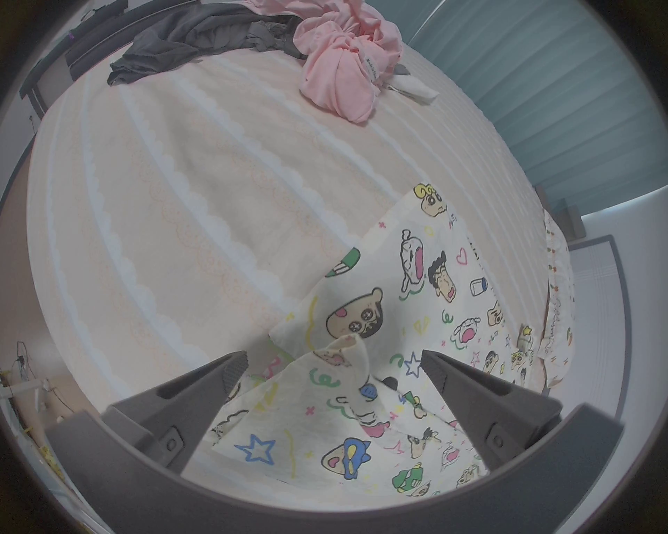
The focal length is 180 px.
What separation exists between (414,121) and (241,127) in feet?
0.92

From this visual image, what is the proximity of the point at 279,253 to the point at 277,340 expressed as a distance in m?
0.07

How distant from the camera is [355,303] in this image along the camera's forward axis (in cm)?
14.0

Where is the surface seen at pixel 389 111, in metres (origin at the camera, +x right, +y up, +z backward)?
(0.091, 0.250, -0.226)

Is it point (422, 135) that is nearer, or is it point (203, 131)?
point (203, 131)

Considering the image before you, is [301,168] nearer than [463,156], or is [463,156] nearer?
[301,168]

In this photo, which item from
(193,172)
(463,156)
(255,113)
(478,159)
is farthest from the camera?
(478,159)

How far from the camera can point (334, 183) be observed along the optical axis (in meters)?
0.16

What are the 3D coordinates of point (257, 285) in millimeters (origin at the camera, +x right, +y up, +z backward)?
(-55, -13, -127)

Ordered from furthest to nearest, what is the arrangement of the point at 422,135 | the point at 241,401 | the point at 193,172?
the point at 422,135 → the point at 193,172 → the point at 241,401

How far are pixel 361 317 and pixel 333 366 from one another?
0.158 ft

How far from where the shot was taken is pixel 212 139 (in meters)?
0.13

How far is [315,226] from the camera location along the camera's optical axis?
5.88 inches

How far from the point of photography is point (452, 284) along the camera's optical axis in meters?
0.19

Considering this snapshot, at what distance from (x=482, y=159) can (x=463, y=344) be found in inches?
17.67

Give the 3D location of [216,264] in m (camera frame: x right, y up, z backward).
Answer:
(-0.085, 0.002, -0.118)

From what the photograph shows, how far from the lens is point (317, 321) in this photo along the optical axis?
0.432ft

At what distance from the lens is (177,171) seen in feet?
0.38

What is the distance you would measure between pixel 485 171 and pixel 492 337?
14.66 inches

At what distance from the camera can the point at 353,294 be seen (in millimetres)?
142

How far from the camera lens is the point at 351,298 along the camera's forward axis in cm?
14.1

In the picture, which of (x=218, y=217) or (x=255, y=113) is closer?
(x=218, y=217)

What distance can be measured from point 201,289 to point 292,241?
78 mm
